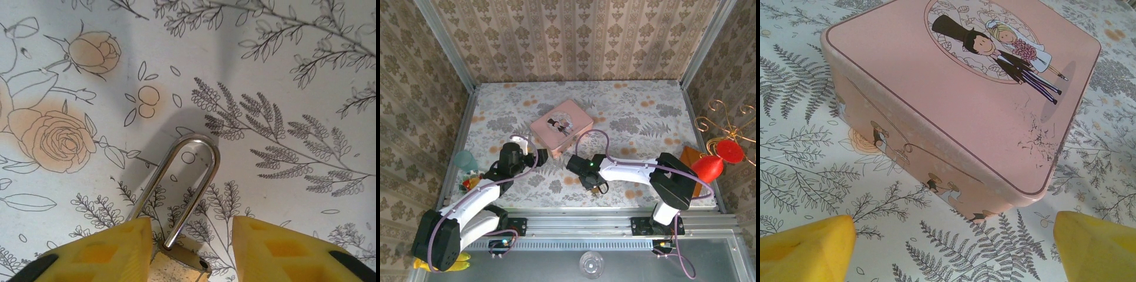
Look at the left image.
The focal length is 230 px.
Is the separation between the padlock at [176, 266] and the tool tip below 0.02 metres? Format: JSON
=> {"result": false}
